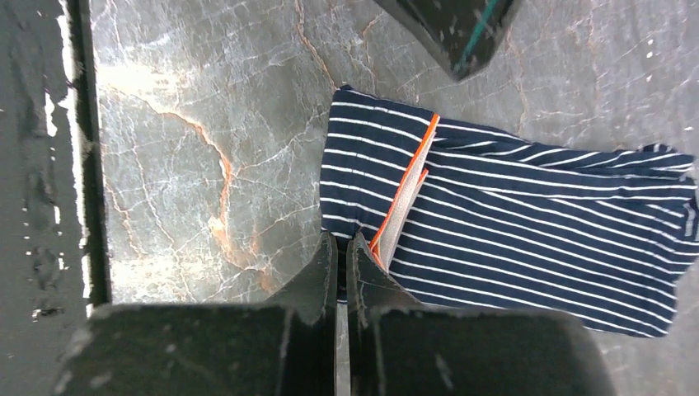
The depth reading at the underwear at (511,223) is 18.2 centimeters.
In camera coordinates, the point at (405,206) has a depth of 16.2 centimeters.
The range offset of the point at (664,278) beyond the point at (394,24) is 3.4 centimeters.
